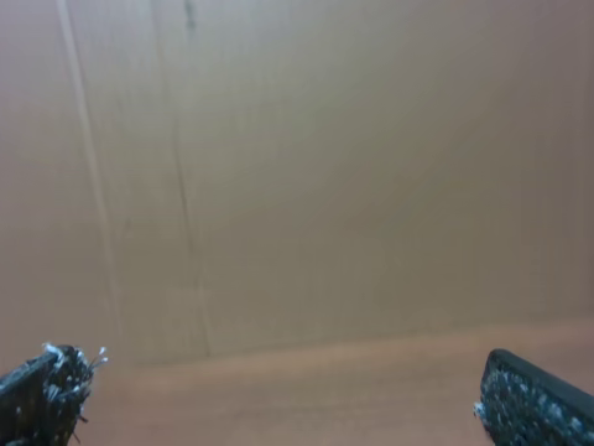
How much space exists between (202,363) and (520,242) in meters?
0.543

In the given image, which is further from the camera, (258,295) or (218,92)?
(258,295)

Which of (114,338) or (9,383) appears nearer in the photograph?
(9,383)

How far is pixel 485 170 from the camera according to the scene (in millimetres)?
610

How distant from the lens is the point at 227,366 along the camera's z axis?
2.134ft

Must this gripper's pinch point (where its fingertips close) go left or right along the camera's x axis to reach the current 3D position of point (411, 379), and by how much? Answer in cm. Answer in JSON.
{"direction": "right", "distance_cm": 15.6}

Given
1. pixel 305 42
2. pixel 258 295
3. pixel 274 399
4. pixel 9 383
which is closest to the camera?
pixel 9 383

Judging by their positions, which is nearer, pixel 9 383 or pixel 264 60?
pixel 9 383

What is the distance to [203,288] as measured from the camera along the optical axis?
64.6 centimetres

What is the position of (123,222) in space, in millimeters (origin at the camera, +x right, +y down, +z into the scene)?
(-277, -1, 632)

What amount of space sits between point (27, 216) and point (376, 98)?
0.579 metres

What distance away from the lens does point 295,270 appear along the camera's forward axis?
2.095 feet

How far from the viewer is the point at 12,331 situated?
66.0 centimetres

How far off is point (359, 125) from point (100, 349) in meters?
0.557

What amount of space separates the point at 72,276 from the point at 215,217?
0.259 meters

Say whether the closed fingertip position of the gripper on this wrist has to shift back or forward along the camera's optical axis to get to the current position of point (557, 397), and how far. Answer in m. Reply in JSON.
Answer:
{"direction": "back", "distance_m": 0.022}

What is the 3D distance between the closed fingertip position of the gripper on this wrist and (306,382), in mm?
512

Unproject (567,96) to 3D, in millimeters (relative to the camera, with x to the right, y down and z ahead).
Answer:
(397, -186, 592)

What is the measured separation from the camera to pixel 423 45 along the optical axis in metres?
0.585

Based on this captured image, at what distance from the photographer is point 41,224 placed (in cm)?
63.3

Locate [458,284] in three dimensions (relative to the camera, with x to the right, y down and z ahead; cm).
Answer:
(25.4, 9.6, 63.7)

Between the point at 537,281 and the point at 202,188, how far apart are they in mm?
545

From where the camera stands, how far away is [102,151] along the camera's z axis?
61.6 cm

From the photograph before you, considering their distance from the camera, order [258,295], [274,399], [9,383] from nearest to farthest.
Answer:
[9,383]
[274,399]
[258,295]

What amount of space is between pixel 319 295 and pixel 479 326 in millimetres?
260

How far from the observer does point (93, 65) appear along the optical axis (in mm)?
596

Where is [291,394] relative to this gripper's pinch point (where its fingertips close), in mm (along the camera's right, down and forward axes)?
(-6, 199, 451)
